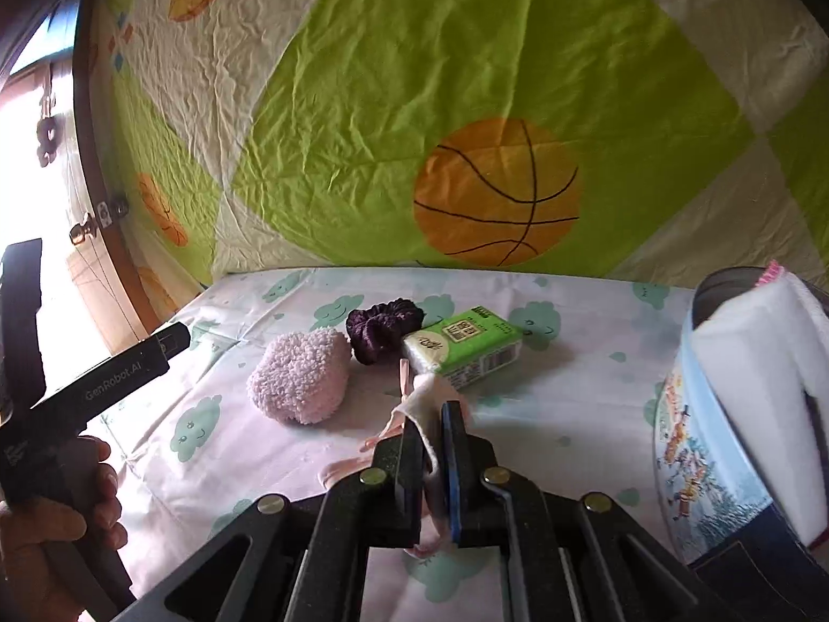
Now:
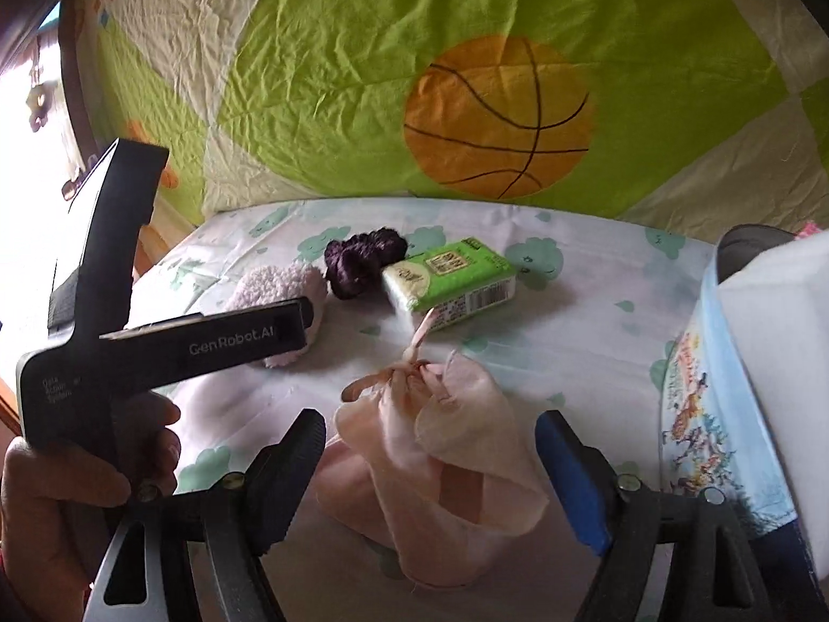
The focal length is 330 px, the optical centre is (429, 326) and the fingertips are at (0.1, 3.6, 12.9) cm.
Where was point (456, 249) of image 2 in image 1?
[467, 318]
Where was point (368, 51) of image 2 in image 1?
[381, 131]
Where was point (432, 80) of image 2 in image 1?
[440, 160]
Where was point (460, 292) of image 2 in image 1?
[476, 356]
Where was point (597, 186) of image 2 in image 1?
[587, 249]
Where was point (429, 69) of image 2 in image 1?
[436, 150]
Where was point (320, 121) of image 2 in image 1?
[334, 195]
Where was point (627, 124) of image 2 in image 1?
[612, 191]
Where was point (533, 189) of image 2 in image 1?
[529, 256]
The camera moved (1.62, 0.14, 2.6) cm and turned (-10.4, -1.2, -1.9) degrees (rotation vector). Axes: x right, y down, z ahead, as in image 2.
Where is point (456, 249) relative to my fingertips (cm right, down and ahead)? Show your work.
Same point in image 1: (467, 318)
Lens distortion: small
Corrected for the turn = (467, 318) rotated by (10.4, 1.2, 1.9) degrees = (476, 258)
Disparity in x = 476 - 456 = 20 px
Pixels from centre = 476 - 429 = 47 px
Depth = (focal length * move right - pixels from centre * move ahead) / disparity = (330 * 1.62 - 47 * 2.6) / 20 = (534.6 - 122.2) / 20 = 412.4 / 20 = 20.6 cm
Right of the camera = (x - centre x) * depth / focal length = (456 - 429) * 20.6 / 330 = 1.7 cm
Down from the camera = (y - centre y) * depth / focal length = (249 - 326) * 20.6 / 330 = -4.8 cm
From the fingertips = (right, down, depth) - fingertips = (1.7, -4.8, 20.6) - (0.1, 3.6, 12.9) = (1.6, -8.4, 7.7) cm
Between the fingers? no
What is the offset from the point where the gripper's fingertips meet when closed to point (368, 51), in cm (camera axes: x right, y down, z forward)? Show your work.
Same point in image 1: (381, 131)
Lens distortion: too large to triangulate
Depth by eye ≈ 18.1 cm
Right of the camera ≈ -4.5 cm
Down from the camera ≈ -20.7 cm
From the fingertips = (right, down, depth) - fingertips = (-4.5, -20.7, 18.1) - (0.1, 3.6, 12.9) = (-4.6, -24.3, 5.2) cm
Between the fingers? no
